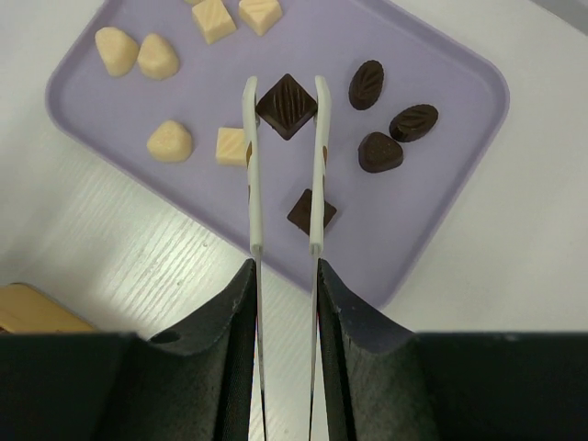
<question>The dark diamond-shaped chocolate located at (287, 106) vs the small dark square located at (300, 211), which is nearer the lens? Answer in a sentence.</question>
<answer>The dark diamond-shaped chocolate located at (287, 106) and the small dark square located at (300, 211) differ in depth, and the closer of them is the dark diamond-shaped chocolate.</answer>
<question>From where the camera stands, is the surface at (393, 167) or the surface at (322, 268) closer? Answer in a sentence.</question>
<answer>Comparing the surface at (393, 167) and the surface at (322, 268), the smaller distance from the camera belongs to the surface at (322, 268).</answer>
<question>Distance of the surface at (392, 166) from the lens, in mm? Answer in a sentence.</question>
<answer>From the viewpoint of this photo, the surface at (392, 166) is 270mm away.</answer>
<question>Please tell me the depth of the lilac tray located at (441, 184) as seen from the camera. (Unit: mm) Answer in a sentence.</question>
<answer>The distance between the lens and the lilac tray located at (441, 184) is 275mm.</answer>
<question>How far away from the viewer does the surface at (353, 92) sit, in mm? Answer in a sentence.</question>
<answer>The distance from the camera to the surface at (353, 92) is 270mm.</answer>
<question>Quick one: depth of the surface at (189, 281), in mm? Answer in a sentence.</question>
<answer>From the viewpoint of this photo, the surface at (189, 281) is 272mm away.</answer>
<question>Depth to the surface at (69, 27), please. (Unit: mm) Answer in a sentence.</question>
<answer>From the lens, the surface at (69, 27) is about 291mm away.</answer>
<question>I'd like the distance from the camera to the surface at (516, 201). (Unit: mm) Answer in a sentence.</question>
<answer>By my estimate, the surface at (516, 201) is 274mm from the camera.</answer>
